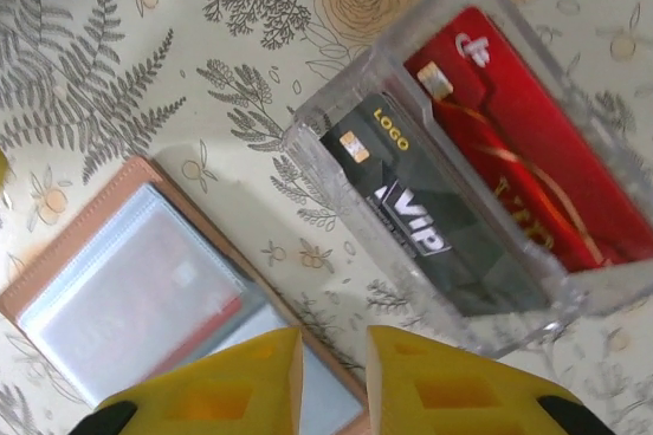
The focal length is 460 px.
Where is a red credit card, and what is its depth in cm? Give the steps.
Pixel: (495, 109)
Opposite edges: (437, 36), (615, 263)
Size in the image = sqrt((615 - 437)^2 + (263 - 36)^2) = 288 px
Real size: about 8.6 cm
Depth = focal length * real size / size in the image = 460 * 8.6 / 288 = 13.7 cm
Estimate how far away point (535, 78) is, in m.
0.12
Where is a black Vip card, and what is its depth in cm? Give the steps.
Pixel: (418, 203)
Opposite edges: (349, 112), (506, 312)
Size in the image = sqrt((506 - 349)^2 + (312 - 112)^2) = 254 px
Real size: about 8.6 cm
Depth = focal length * real size / size in the image = 460 * 8.6 / 254 = 15.6 cm
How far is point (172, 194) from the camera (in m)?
0.20
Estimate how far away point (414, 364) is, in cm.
7.3
